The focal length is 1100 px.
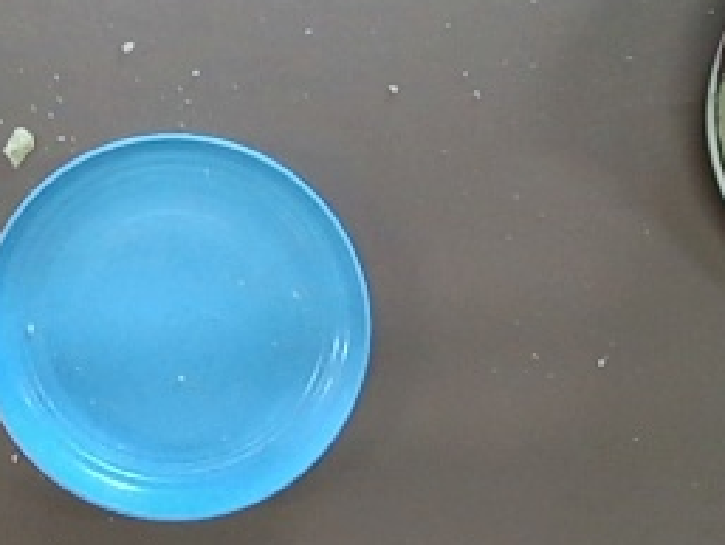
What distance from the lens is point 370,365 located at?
1.934ft

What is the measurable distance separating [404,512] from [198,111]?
0.241 meters

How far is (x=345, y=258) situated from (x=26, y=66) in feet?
0.619

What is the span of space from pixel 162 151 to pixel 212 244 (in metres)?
0.055

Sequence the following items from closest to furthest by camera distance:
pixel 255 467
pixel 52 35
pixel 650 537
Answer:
pixel 52 35 < pixel 255 467 < pixel 650 537

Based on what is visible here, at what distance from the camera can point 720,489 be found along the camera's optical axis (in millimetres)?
631

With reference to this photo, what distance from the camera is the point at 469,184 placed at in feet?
1.911

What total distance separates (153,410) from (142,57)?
18.3 centimetres

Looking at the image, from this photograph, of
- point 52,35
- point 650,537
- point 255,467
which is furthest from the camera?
point 650,537

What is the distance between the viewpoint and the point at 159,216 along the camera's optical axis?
0.548m

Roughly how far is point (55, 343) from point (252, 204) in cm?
12.5

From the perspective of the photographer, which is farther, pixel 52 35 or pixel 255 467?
pixel 255 467

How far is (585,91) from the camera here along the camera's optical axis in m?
0.585

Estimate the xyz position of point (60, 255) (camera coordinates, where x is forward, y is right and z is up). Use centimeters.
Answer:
(54.3, -15.4, 0.9)

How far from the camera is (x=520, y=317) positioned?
0.598 metres

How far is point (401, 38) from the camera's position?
1.852 feet

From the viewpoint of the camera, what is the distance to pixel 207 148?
1.764 ft

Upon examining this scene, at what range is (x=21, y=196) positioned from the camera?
1.787 ft

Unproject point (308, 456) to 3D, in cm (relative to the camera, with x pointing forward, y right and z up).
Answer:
(56.6, -2.9, -9.3)

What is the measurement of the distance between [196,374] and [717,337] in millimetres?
276

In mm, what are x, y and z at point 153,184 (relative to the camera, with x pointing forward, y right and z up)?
(543, -106, 44)

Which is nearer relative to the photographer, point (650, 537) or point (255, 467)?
point (255, 467)
